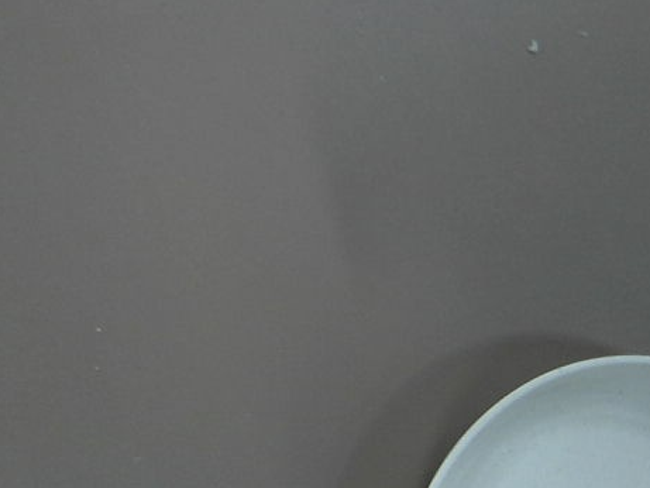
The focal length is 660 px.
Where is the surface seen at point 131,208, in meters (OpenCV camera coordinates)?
(-0.076, -0.014, 0.255)

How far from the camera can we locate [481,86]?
0.978 feet

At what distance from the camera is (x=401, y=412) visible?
0.274m

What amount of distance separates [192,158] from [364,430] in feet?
0.430

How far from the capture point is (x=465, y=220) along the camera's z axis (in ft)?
0.955

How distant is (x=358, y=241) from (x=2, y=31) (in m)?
0.165

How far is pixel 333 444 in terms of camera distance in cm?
26.7

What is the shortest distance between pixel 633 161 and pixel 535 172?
0.051 metres

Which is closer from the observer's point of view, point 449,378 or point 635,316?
point 449,378

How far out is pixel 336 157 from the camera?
28.1cm

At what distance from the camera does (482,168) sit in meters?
0.295

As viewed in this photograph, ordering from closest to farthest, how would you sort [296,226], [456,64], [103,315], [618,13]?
[103,315]
[296,226]
[456,64]
[618,13]

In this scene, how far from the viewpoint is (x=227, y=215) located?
266 millimetres

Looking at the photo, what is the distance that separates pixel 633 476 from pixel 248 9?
259 millimetres

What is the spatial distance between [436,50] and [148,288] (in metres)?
0.163

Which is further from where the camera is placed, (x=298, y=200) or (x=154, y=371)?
(x=298, y=200)

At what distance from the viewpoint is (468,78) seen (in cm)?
29.7

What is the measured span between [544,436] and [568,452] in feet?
0.044

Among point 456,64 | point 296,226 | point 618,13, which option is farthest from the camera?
point 618,13

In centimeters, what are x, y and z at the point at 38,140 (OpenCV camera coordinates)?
(-11.0, -4.0, 24.9)

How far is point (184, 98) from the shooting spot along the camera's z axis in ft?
0.868

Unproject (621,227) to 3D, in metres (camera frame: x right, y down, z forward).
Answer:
(0.137, -0.008, 0.306)

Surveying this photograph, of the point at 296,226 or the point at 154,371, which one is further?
the point at 296,226
